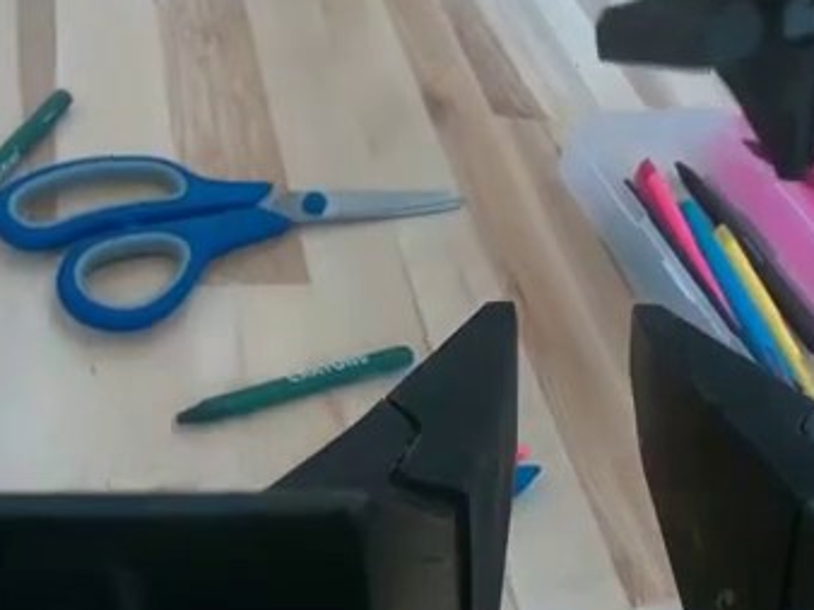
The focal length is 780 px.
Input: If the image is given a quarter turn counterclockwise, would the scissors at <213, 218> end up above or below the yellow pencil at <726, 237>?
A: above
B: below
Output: B
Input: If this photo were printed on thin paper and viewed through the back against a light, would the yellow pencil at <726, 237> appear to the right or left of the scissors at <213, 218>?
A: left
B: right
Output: A
